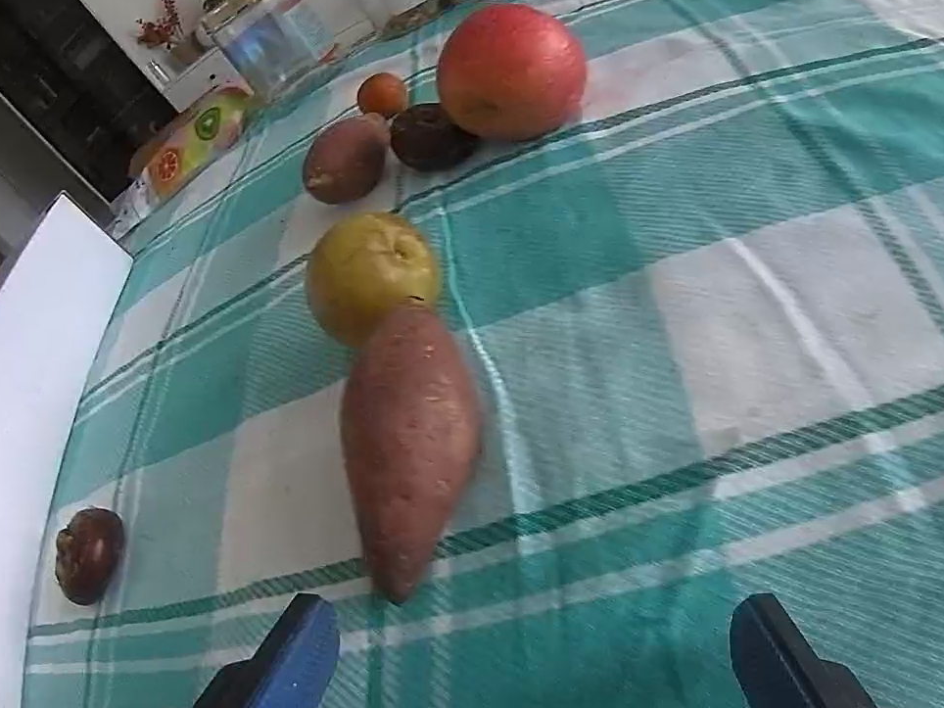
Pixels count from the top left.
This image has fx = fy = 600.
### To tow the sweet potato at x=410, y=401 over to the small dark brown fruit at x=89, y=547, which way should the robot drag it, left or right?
left

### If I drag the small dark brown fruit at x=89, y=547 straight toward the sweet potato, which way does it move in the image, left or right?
right

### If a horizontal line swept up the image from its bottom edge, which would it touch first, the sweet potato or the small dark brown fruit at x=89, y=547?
the small dark brown fruit

